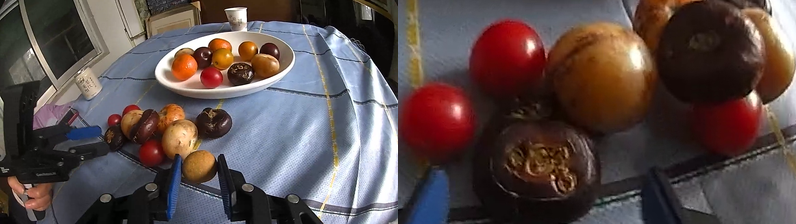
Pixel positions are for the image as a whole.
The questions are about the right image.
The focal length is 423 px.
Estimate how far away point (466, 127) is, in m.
0.143
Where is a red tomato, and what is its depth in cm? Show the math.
Pixel: (438, 119)
Edge pixels: (398, 123), (475, 123)
Size in pixels = 475 - 398 = 77 px
Real size ~ 2.7 cm
Distance from the camera = focal length * real size / size in pixels = 423 * 2.7 / 77 = 14.8 cm
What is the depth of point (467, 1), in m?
0.203
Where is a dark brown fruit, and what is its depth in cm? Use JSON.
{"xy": [537, 173], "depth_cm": 13.1}
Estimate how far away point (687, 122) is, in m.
0.173
